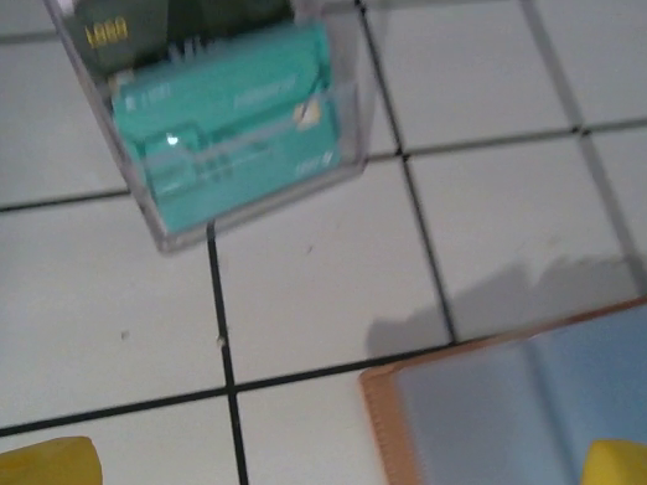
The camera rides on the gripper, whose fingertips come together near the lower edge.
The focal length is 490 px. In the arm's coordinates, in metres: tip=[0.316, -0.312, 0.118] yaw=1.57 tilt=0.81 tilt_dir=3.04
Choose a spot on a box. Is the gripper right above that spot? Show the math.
Box: pixel (220, 86)
Going straight down, the gripper lands at: (308, 461)
Offset right in the picture ≈ -0.040 m
Offset up in the picture ≈ 0.140 m
Picture right, in the arm's axes = (cos(yaw), sin(yaw)) = (cos(1.57), sin(1.57)) = (0.001, 1.000)
Picture up, in the arm's axes = (-sin(yaw), cos(yaw)) = (-1.000, 0.001)
Move = offset right · picture right + offset up · picture up = -0.040 · (0.001, 1.000) + 0.140 · (-1.000, 0.001) = (-0.140, -0.040) m
New position = tip + move = (0.316, -0.312) + (-0.140, -0.040) = (0.176, -0.352) m
Length of the move = √((-0.140)² + (-0.040)²) = 0.146 m
Lined up (within 0.02 m)? 0.146 ≥ 0.02, so no
